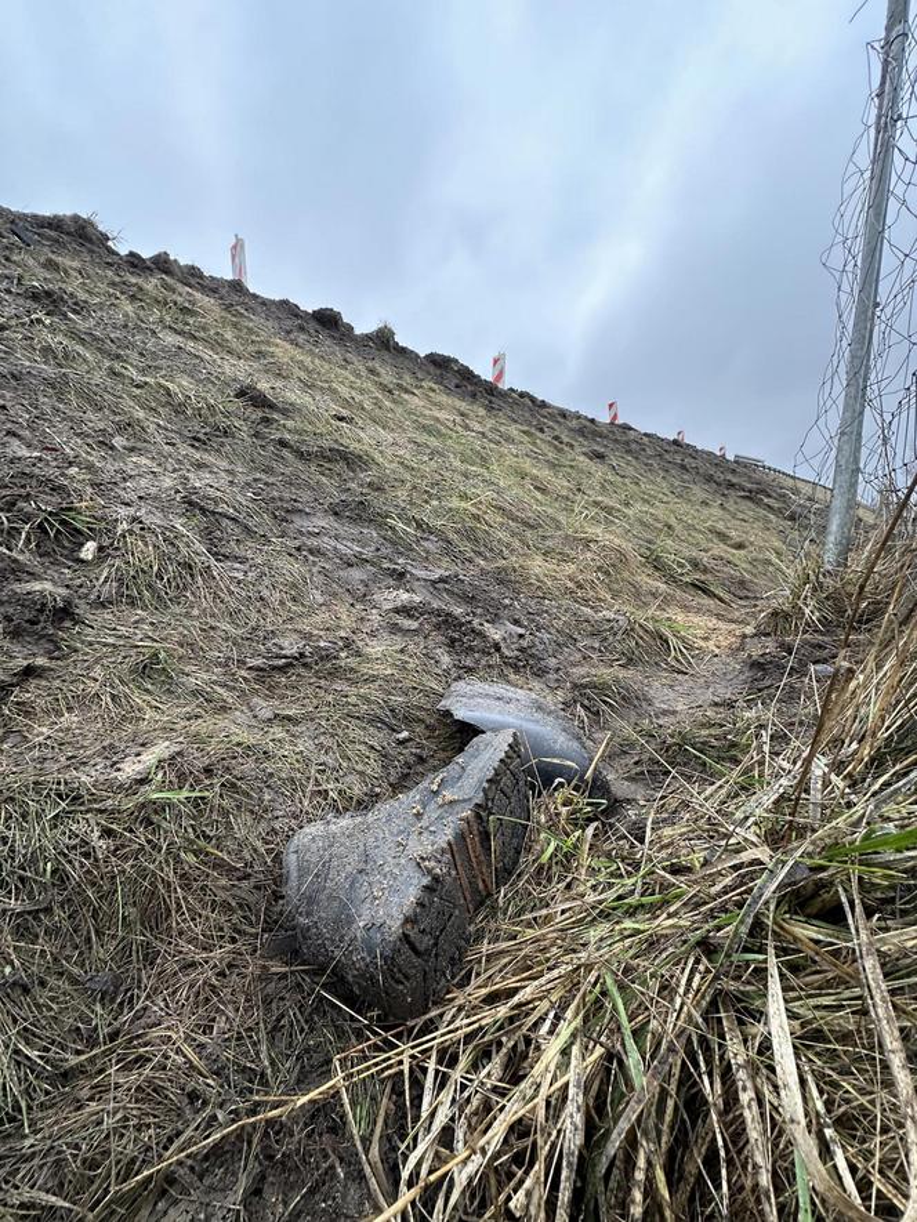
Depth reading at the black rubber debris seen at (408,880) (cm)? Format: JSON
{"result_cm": 90.9}

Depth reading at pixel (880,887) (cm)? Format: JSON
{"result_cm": 70.0}

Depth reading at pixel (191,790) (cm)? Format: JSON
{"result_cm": 105.9}

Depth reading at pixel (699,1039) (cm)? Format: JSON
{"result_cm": 68.6}

